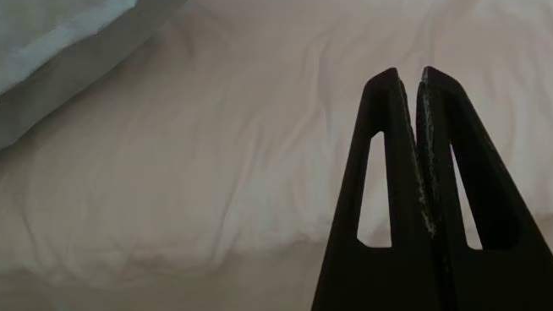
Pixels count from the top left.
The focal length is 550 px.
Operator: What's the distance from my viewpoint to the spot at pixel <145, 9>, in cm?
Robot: 35.5
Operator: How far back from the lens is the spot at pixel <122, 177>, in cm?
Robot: 40.1
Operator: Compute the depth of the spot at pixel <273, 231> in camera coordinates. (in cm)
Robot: 37.6
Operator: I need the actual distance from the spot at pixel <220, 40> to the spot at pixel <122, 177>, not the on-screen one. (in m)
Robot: 0.145
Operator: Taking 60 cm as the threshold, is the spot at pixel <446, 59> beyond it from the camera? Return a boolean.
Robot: false
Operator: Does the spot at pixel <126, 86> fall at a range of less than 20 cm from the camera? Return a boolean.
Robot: false
